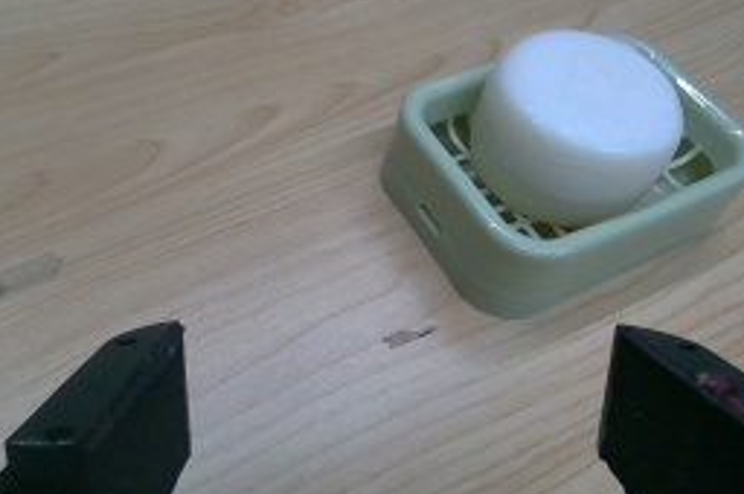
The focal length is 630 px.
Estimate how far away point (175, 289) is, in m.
0.207
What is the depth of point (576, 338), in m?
0.217
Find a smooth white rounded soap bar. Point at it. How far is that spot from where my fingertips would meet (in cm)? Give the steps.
Where the fingertips would meet: pixel (388, 370), depth ≈ 11.4 cm
Smooth white rounded soap bar: pixel (576, 117), depth ≈ 19.4 cm
Ahead = object depth − fingertip depth = 19.4 − 11.4 = 8.0 cm
Right of the fingertips ≈ 6.5 cm
Down from the fingertips ≈ -7.3 cm
Distance = √(ahead² + right² + down²) = √(8.0² + 6.5² + (-7.3)²) = 12.6 cm
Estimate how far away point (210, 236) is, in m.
0.219
